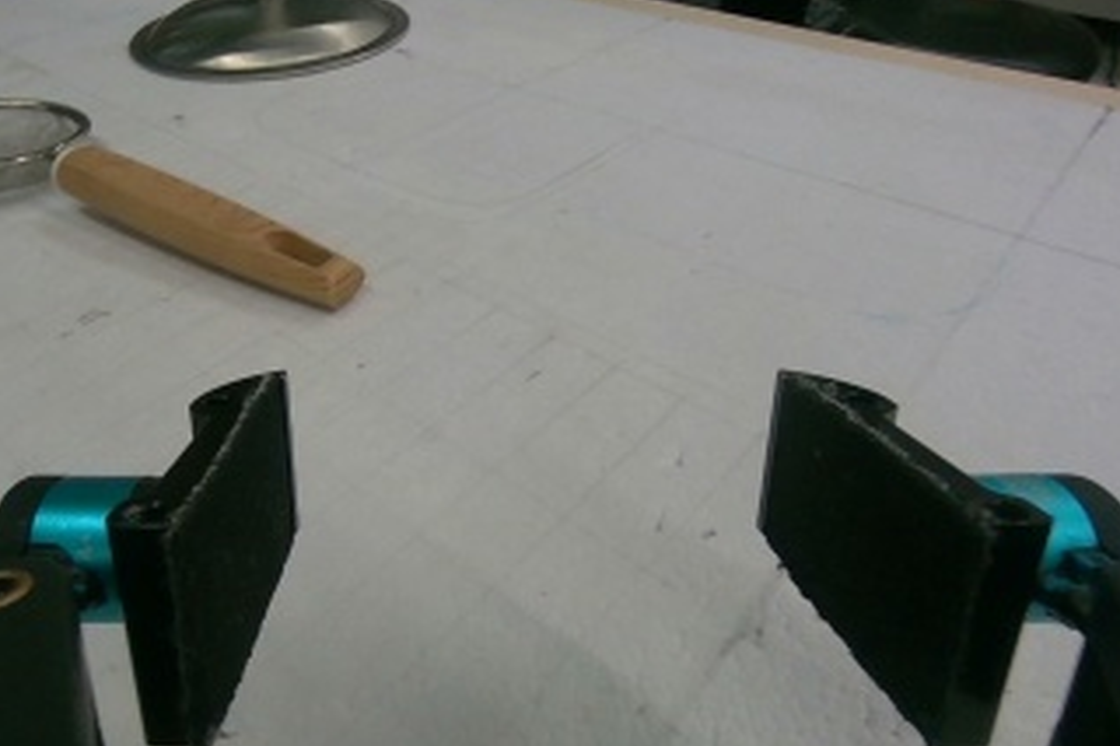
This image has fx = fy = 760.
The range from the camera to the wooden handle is 21.8 centimeters.
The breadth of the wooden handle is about 2.0 centimeters.
